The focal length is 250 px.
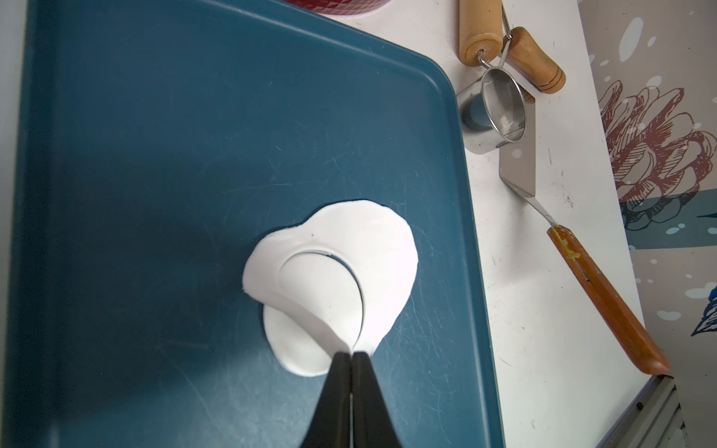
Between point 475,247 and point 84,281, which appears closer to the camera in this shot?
point 84,281

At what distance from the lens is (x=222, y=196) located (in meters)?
0.14

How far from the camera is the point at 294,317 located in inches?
5.58

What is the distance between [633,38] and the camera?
1.518ft

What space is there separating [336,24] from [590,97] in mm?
505

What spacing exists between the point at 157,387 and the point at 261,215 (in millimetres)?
87

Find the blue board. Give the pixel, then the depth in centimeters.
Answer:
(155, 155), 12.6 centimeters

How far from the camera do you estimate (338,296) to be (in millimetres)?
157

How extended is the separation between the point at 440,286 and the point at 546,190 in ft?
0.76

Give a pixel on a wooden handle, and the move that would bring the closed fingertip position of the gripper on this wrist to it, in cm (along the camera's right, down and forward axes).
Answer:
(605,295), offset (19.7, 0.5, 10.1)

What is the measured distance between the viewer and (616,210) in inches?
16.82

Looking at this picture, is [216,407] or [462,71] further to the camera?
[462,71]

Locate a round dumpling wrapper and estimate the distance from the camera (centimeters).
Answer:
(298, 345), 14.1 centimeters

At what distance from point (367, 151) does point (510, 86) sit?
17.7cm

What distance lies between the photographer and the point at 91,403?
10.4 centimetres

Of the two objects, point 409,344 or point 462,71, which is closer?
point 409,344

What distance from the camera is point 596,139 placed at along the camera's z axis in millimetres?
429

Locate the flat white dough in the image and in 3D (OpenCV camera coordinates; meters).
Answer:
[372, 248], at (0.013, 0.019, 0.174)

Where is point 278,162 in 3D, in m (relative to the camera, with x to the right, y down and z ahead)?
(-0.047, -0.033, 0.155)

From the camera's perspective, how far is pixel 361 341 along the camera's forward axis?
161 mm

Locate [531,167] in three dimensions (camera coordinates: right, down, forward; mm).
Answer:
(220, -59, 311)
